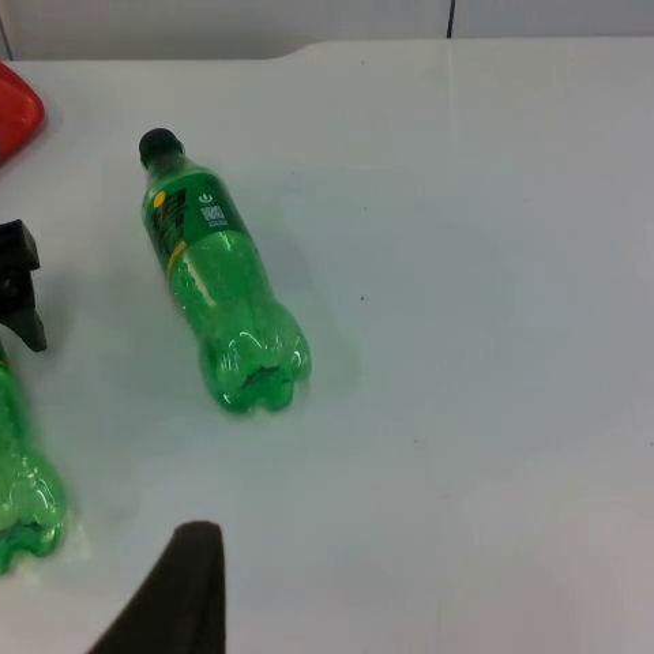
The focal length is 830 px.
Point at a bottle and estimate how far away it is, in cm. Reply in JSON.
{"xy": [254, 344], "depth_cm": 44.9}
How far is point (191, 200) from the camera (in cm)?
50.3
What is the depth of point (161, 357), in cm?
50.3
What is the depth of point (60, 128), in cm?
66.4
